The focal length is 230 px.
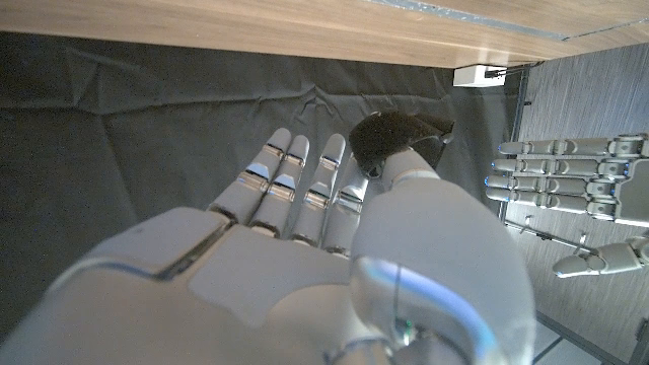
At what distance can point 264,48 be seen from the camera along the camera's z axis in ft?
1.39

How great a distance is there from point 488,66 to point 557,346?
6.235ft

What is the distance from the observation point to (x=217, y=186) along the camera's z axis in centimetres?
48.9

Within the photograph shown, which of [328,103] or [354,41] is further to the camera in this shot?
[328,103]

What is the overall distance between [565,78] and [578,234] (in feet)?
3.08

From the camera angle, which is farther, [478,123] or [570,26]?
[478,123]

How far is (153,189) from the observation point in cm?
44.7

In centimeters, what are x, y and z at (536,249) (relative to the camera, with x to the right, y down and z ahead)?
(151.2, 39.9, 163.3)

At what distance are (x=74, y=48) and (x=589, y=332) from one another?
254.9 cm

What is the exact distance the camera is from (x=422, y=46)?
17.43 inches

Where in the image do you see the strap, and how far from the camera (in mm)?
(391, 137), 105 mm

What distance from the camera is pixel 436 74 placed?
65.6 centimetres

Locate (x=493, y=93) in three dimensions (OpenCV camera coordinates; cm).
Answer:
(56.6, -30.7, 77.3)

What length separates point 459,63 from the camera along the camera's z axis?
620mm

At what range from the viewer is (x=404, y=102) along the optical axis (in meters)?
0.63

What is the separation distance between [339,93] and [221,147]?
29.2 centimetres

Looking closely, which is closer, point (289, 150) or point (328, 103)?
point (289, 150)

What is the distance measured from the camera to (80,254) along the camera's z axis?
1.416ft
